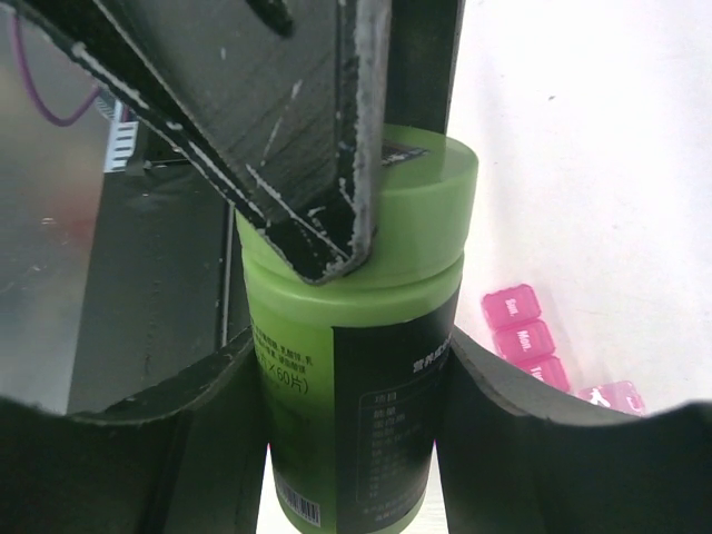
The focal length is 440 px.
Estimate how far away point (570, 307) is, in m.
0.348
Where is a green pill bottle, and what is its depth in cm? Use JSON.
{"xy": [352, 350], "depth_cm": 8.9}
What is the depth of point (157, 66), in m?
0.058
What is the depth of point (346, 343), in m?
0.088
